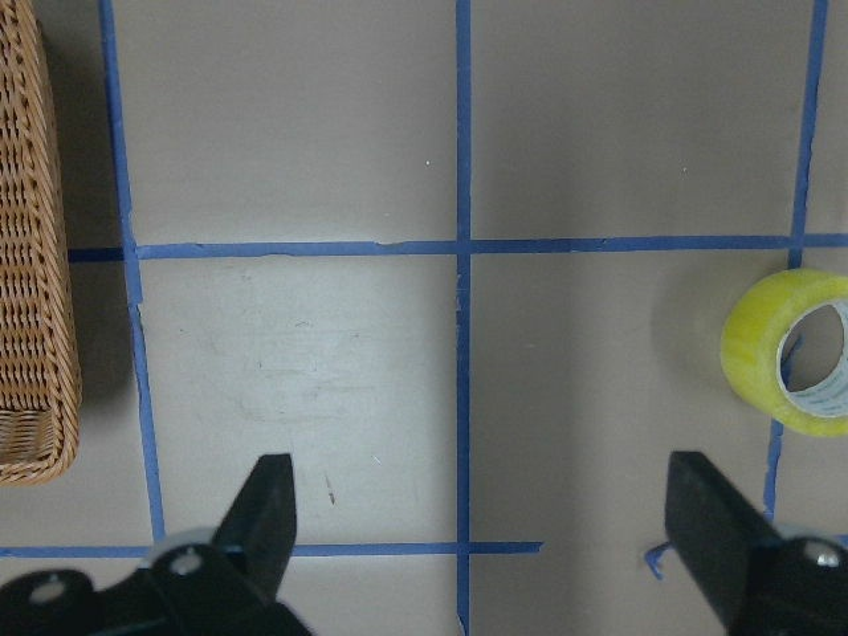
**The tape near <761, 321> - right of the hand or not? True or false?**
true

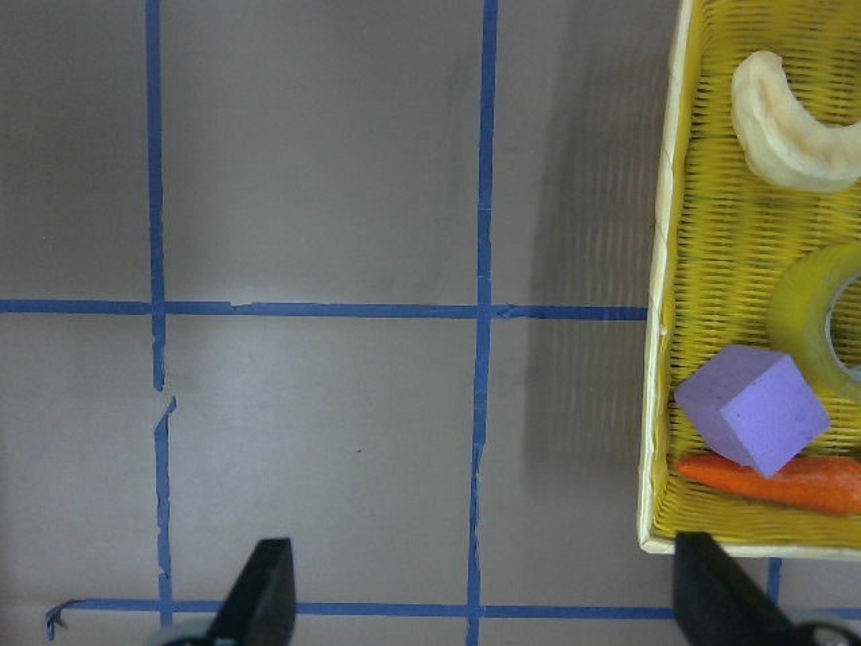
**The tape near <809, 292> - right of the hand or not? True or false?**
true

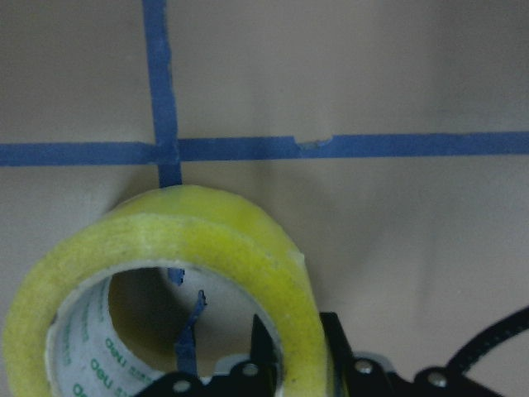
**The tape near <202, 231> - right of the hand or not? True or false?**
false

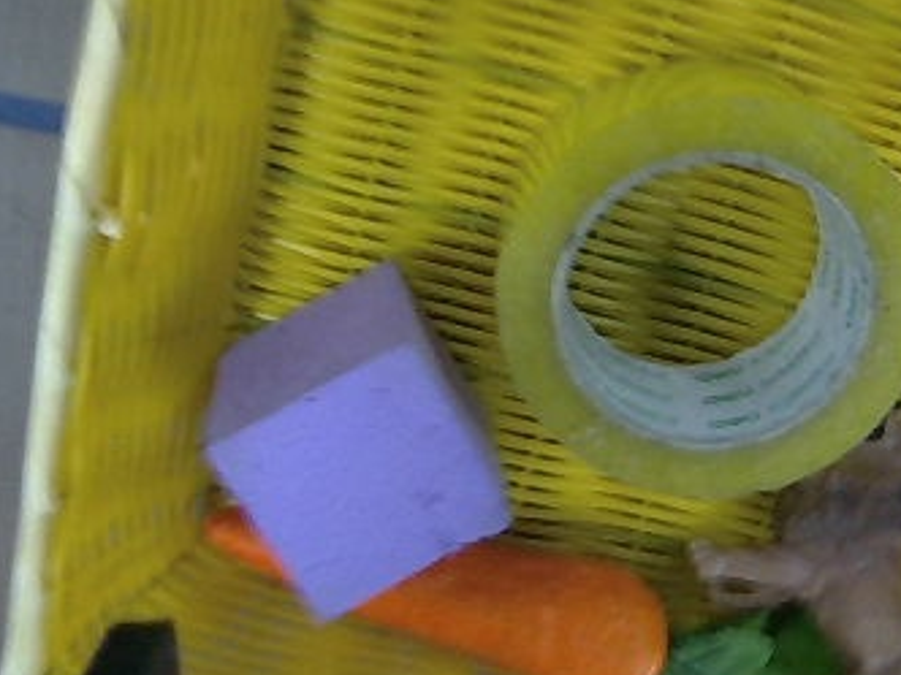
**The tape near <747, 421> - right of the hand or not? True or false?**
true

